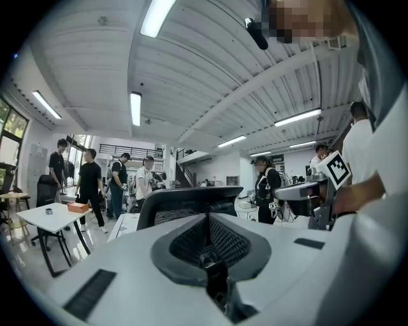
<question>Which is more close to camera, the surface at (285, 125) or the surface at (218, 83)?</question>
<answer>Between the surface at (218, 83) and the surface at (285, 125), the nearer to the camera turns out to be the surface at (218, 83).</answer>
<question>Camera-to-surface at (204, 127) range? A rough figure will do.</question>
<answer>Relative to the camera, the surface at (204, 127) sits at a depth of 10 feet.</answer>
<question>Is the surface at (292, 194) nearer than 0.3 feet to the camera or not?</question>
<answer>no</answer>
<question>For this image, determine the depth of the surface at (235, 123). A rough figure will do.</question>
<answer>From where the picture was taken, the surface at (235, 123) is about 9 feet away.</answer>
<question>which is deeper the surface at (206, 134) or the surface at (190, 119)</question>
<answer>When the surface at (206, 134) and the surface at (190, 119) are compared by camera distance, the farther is the surface at (206, 134).</answer>
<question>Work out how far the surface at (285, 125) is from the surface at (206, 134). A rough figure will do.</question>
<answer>The straight-line distance between the surface at (285, 125) and the surface at (206, 134) is 10 feet.</answer>
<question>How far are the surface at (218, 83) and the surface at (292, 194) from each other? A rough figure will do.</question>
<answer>The direct distance between the surface at (218, 83) and the surface at (292, 194) works out to 7 feet.</answer>
